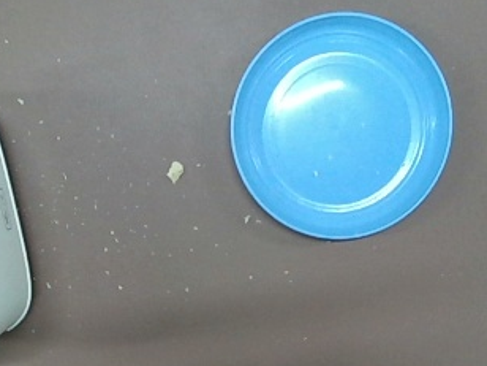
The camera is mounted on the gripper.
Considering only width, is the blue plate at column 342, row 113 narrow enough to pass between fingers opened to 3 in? No
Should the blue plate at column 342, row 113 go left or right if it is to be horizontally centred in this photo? Left
